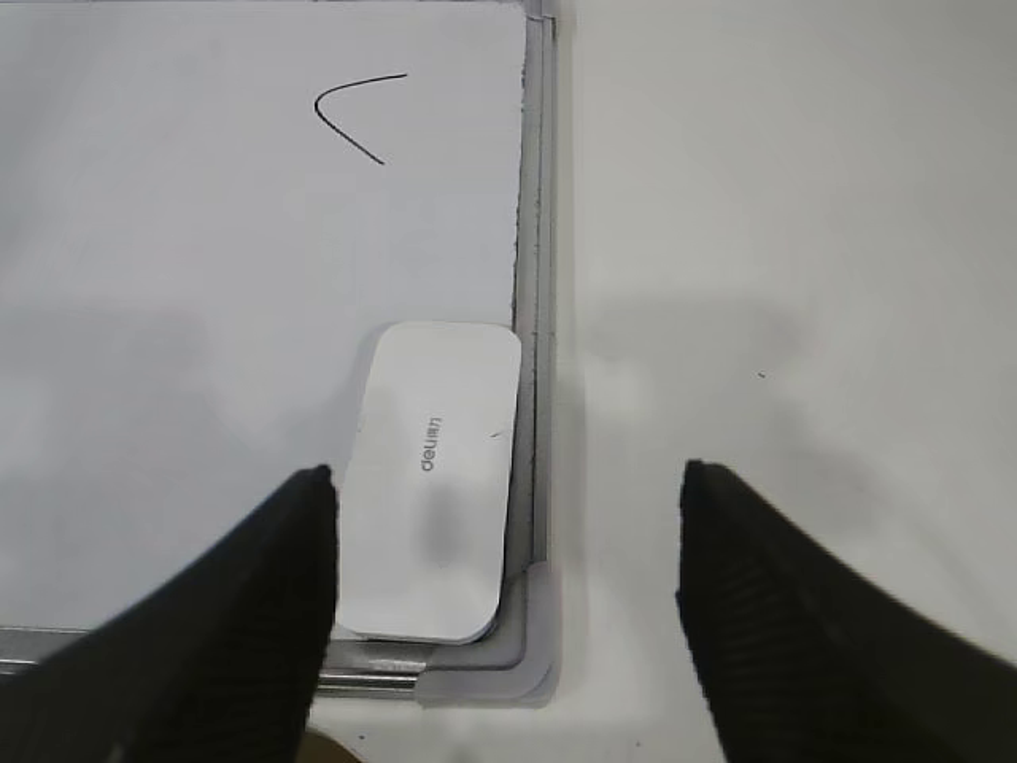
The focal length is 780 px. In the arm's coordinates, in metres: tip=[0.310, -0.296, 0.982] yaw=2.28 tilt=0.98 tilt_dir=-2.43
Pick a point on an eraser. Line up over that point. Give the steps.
Eraser: pixel (433, 479)
Going straight down, the gripper lands at: (500, 695)
Gap right in the picture ≈ -0.025 m
Gap up in the picture ≈ 0.071 m
Picture right, in the arm's axes = (cos(yaw), sin(yaw)) = (cos(2.28), sin(2.28)) = (-0.651, 0.759)
Picture up, in the arm's axes = (-sin(yaw), cos(yaw)) = (-0.759, -0.651)
Move = gap right × picture right + gap up × picture up = -0.025 × (-0.651, 0.759) + 0.071 × (-0.759, -0.651) = (-0.038, -0.065) m
New position = tip + move = (0.310, -0.296) + (-0.038, -0.065) = (0.272, -0.361) m
Length of the move = √((-0.038)² + (-0.065)²) = 0.075 m
Lined up to begin with (within 0.02 m)? 0.075 ≥ 0.02, so no
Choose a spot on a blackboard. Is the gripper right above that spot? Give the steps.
Blackboard: pixel (193, 318)
Going straight down, the gripper lands at: (500, 695)
Gap right in the picture ≈ -0.146 m
Gap up in the picture ≈ 0.173 m
Picture right, in the arm's axes = (cos(yaw), sin(yaw)) = (cos(2.28), sin(2.28)) = (-0.651, 0.759)
Picture up, in the arm's axes = (-sin(yaw), cos(yaw)) = (-0.759, -0.651)
Move = gap right × picture right + gap up × picture up = -0.146 × (-0.651, 0.759) + 0.173 × (-0.759, -0.651) = (-0.036, -0.223) m
New position = tip + move = (0.310, -0.296) + (-0.036, -0.223) = (0.274, -0.519) m
Length of the move = √((-0.036)² + (-0.223)²) = 0.226 m
Lined up (within 0.02 m)? 0.226 ≥ 0.02, so no
